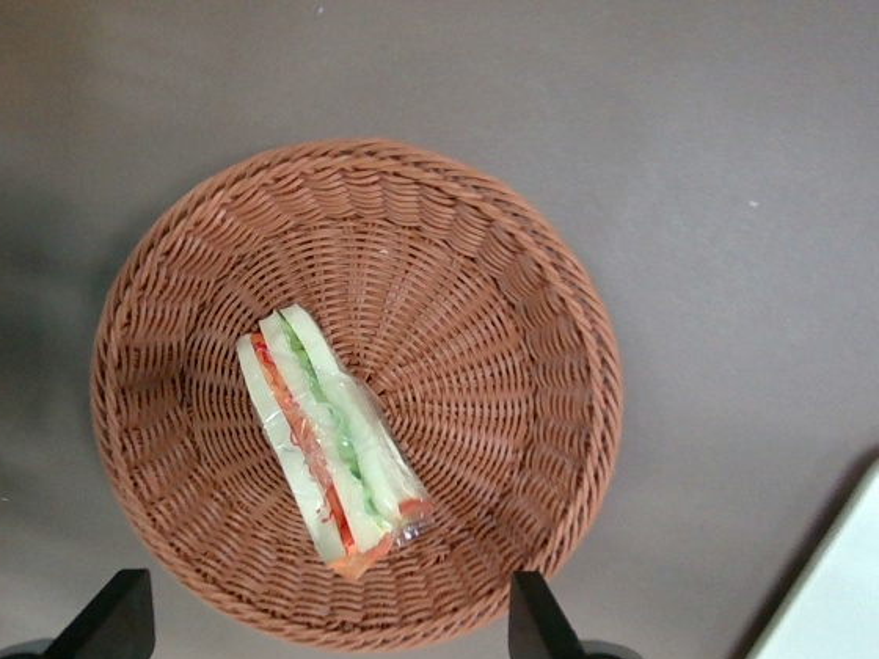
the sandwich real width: 6 cm
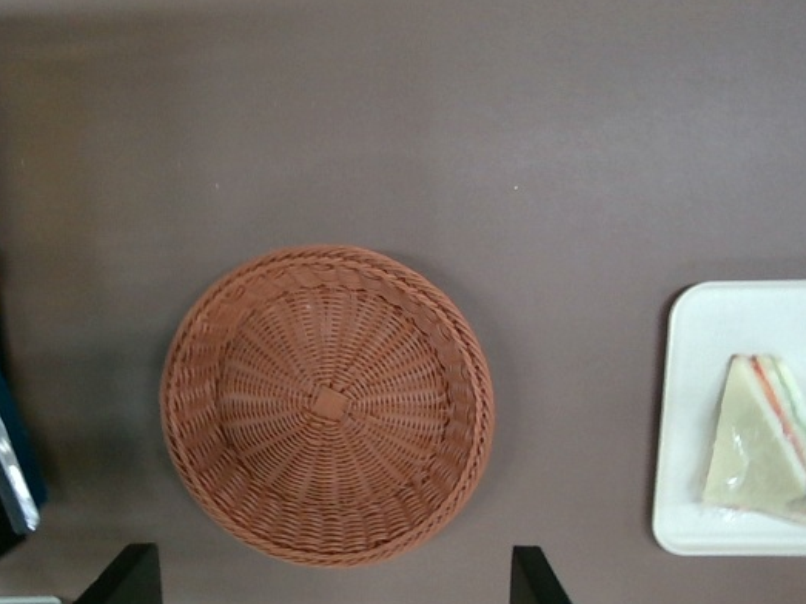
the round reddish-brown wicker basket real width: 29 cm
